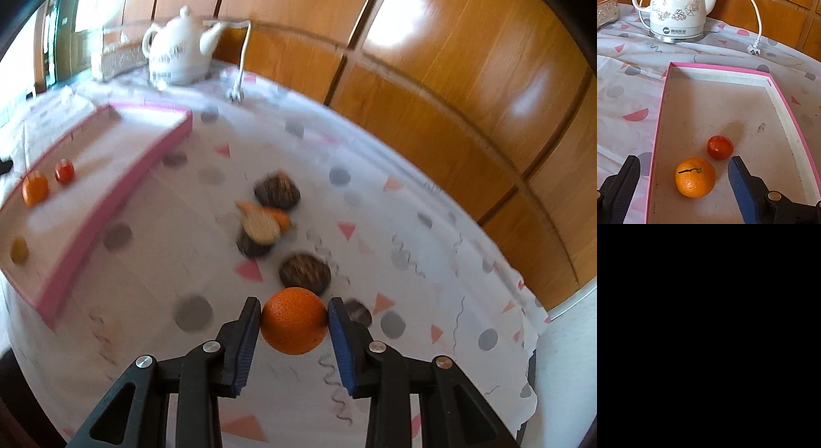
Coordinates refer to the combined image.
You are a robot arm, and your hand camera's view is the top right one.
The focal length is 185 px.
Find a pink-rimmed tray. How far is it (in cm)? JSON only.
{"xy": [749, 106], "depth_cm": 28.5}
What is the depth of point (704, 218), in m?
0.160
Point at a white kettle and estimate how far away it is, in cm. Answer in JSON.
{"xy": [677, 6], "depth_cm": 38.0}
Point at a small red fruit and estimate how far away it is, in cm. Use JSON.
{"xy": [719, 147], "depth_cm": 20.0}
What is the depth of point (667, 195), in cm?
17.5
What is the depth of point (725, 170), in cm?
20.2
